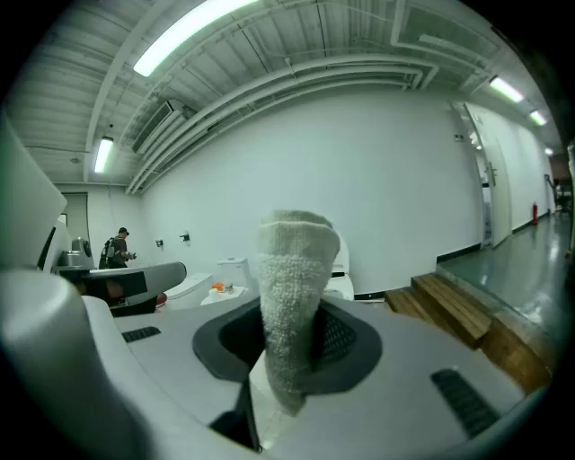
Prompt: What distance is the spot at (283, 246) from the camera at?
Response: Its depth is about 7.5 centimeters.

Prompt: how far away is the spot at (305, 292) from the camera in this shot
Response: Estimated at 7.0 centimeters.

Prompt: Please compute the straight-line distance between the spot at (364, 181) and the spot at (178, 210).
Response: About 292.8 centimeters, straight-line.

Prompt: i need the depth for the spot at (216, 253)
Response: Looks like 187.1 centimeters.

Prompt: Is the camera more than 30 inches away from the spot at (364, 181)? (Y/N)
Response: Y.

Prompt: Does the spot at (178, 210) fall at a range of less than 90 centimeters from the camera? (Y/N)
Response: N.

